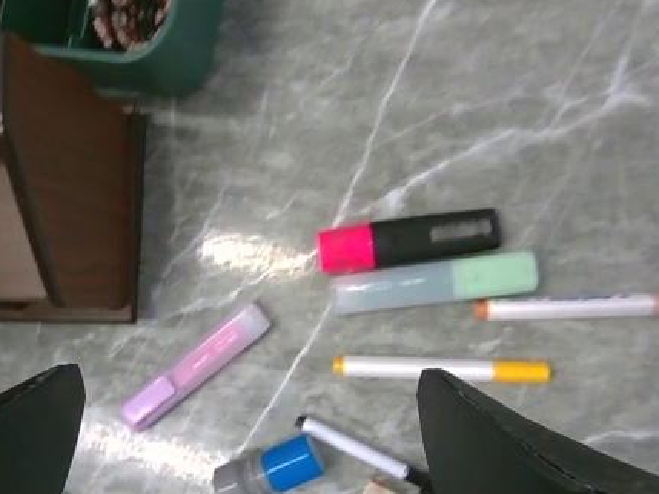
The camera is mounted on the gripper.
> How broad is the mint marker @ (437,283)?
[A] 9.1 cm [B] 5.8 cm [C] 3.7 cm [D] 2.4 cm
D
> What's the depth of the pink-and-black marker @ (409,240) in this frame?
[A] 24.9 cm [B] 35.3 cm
B
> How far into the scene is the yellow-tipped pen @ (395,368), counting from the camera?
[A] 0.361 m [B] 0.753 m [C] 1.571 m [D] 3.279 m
A
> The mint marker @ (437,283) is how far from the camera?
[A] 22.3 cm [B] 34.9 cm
B
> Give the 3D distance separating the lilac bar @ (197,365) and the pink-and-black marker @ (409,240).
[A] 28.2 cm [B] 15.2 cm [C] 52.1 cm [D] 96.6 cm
B
